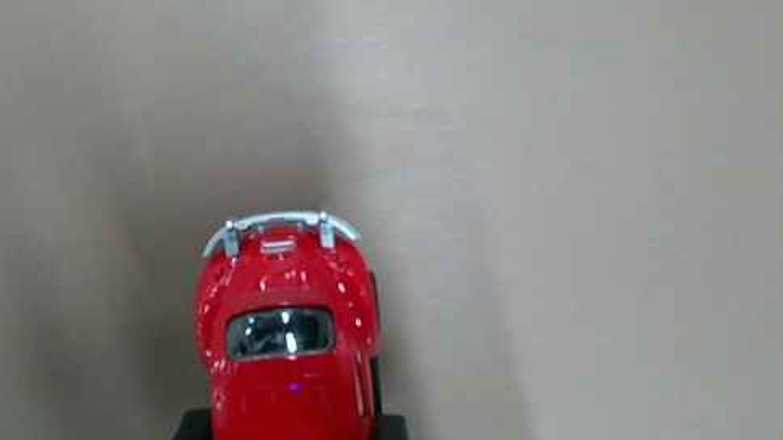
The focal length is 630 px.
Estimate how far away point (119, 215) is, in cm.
19.3
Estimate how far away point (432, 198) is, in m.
0.201
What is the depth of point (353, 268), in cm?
15.8
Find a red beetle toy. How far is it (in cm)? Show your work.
Location: (288, 322)
Endpoints: (211, 410), (376, 410)
Apparent span = 376 - 211 = 165 px
Real span ≈ 3.9 cm
Distance = focal length * real span / apparent span = 630 * 3.9 / 165 = 14.9 cm
